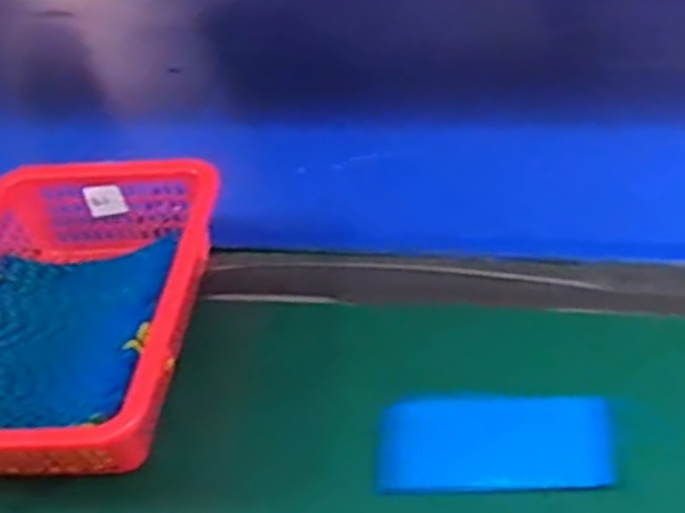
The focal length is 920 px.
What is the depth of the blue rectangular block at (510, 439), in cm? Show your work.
Opposite edges: (378, 443), (613, 443)
Physical size ≈ 12.6 cm
Apparent size = 613 − 378 = 235 px
Distance from the camera = focal length × physical size ÷ apparent size = 920 × 12.6 ÷ 235 = 49.3 cm
